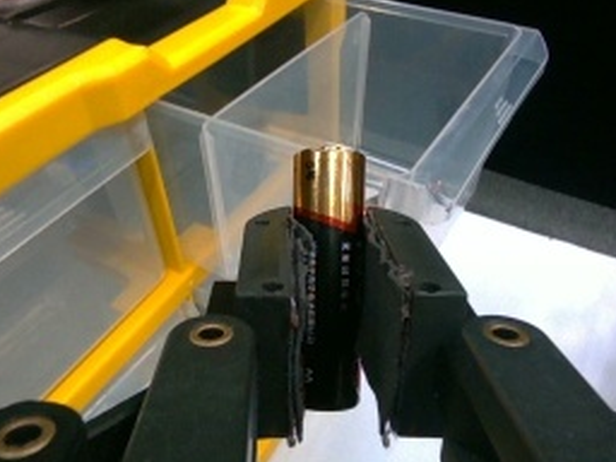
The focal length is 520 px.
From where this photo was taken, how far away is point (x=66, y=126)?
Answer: 14.3cm
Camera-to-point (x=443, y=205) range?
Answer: 14.1cm
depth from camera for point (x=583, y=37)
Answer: 111.7cm
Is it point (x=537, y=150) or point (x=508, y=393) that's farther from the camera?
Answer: Point (x=537, y=150)
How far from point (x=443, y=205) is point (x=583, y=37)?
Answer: 118.1cm
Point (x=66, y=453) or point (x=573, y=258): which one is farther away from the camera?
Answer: Point (x=573, y=258)
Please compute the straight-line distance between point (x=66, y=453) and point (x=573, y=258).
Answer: 54.8cm
